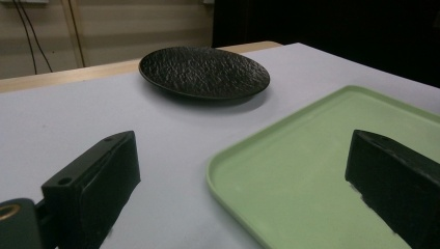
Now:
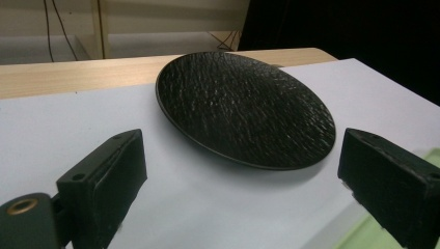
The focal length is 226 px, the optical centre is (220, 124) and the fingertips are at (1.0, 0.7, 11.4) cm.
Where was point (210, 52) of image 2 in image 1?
[176, 47]
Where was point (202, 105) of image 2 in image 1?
[174, 77]
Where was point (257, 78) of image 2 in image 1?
[214, 59]
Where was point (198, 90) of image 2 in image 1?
[170, 70]
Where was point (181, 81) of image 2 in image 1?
[156, 65]
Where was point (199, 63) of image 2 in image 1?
[169, 55]
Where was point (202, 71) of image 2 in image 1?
[172, 59]
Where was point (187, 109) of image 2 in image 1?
[163, 79]
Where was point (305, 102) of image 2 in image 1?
[250, 68]
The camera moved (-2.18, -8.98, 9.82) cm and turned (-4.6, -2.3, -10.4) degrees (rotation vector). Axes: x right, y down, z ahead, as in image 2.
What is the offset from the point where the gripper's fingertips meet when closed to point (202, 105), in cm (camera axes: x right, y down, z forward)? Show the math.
Same point in image 1: (174, 77)
Lens distortion: small
With the camera's turn undone = (174, 77) rotated by (4.6, 2.3, 10.4) degrees = (193, 51)
Shift in y = 51 - 105 = -54 px
Pixels from centre = 51 - 124 = -73 px
Depth = (focal length * move down - pixels from centre * move ahead) / shift = (226 * (-8.98) - (-73) * 9.82) / (-54) = (-2029.48 - (-716.86)) / (-54) = -1312.62 / (-54) = 24.3 cm
Right of the camera = (x - centre x) * depth / focal length = (202 - 220) * 24.3 / 226 = -1.9 cm
Down from the camera = (y - centre y) * depth / focal length = (105 - 124) * 24.3 / 226 = -2.0 cm
From the fingertips = (right, down, depth) - fingertips = (-1.9, -2.0, 24.3) - (1.0, 0.7, 11.4) = (-2.9, -2.7, 12.9) cm
Between the fingers? no
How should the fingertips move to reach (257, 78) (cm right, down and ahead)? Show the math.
Same point in image 1: (214, 59)
Lens distortion: small
With the camera's turn undone = (214, 59) rotated by (4.6, 2.3, 10.4) degrees = (237, 40)
Shift in y = 40 - 78 = -38 px
Pixels from centre = 40 - 124 = -84 px
Depth = (focal length * move down - pixels from centre * move ahead) / shift = (226 * (-8.98) - (-84) * 9.82) / (-38) = (-2029.48 - (-824.88)) / (-38) = -1204.6 / (-38) = 31.7 cm
Right of the camera = (x - centre x) * depth / focal length = (257 - 220) * 31.7 / 226 = 5.2 cm
Down from the camera = (y - centre y) * depth / focal length = (78 - 124) * 31.7 / 226 = -6.5 cm
From the fingertips = (right, down, depth) - fingertips = (5.2, -6.5, 31.7) - (1.0, 0.7, 11.4) = (4.2, -7.2, 20.3) cm
Between the fingers? no
